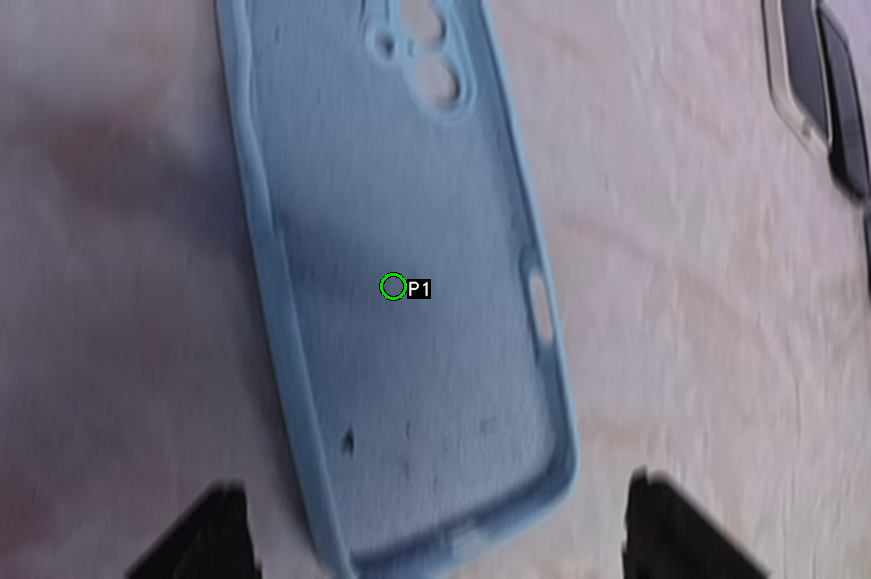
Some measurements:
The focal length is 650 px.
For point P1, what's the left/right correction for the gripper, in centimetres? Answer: 1.0 centimetres left
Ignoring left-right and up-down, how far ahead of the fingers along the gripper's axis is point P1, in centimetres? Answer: 6.4 centimetres
